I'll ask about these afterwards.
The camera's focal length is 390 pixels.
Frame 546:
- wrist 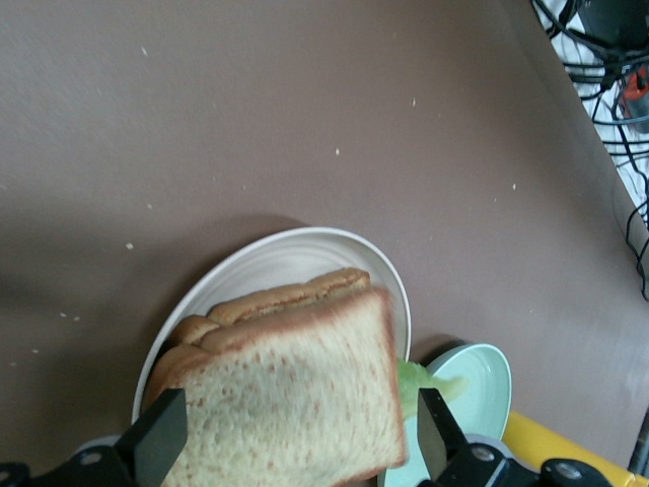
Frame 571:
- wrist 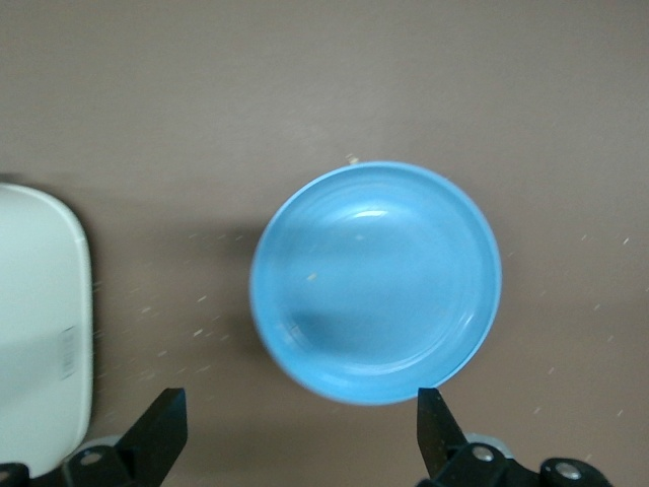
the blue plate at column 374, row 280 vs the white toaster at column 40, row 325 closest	white toaster
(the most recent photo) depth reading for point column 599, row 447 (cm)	38.3
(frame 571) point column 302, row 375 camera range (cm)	32.5
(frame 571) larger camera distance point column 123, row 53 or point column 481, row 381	point column 481, row 381
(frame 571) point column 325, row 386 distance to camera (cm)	33.1
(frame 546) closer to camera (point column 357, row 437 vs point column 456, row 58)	point column 357, row 437
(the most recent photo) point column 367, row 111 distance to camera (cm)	31.6
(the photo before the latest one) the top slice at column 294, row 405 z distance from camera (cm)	20.9
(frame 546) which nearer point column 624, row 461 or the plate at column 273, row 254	plate at column 273, row 254
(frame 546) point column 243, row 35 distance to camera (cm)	21.6
